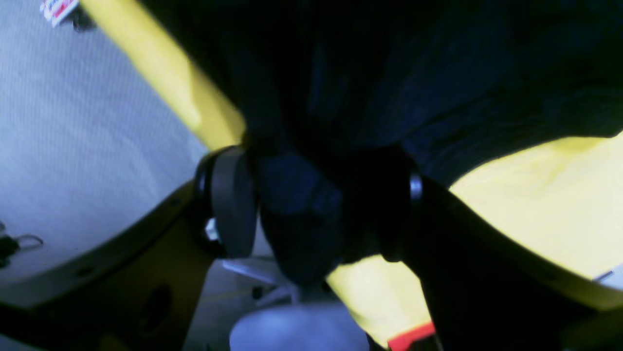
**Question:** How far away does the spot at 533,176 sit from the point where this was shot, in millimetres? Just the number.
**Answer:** 150

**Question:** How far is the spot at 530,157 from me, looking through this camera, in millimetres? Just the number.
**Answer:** 141

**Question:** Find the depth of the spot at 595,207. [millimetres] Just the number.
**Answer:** 179

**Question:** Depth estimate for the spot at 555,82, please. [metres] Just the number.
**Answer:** 0.10

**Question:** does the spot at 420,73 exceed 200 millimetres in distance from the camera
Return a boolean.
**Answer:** False

